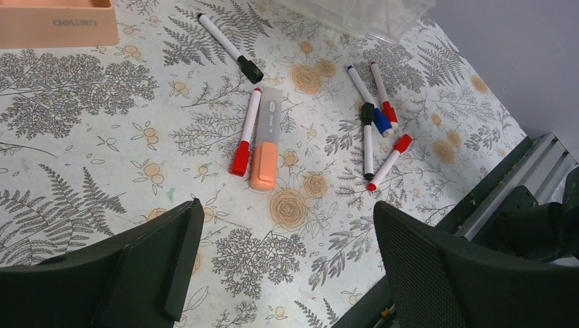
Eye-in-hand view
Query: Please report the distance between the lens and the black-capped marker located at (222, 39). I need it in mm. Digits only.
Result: 332
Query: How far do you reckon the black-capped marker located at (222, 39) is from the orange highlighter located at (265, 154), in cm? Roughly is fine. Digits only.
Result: 15
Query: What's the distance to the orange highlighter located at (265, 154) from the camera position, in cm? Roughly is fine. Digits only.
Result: 28
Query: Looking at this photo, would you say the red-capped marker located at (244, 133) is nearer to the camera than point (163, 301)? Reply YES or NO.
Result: NO
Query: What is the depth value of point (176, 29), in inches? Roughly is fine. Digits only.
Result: 13
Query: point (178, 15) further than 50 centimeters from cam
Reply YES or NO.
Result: NO
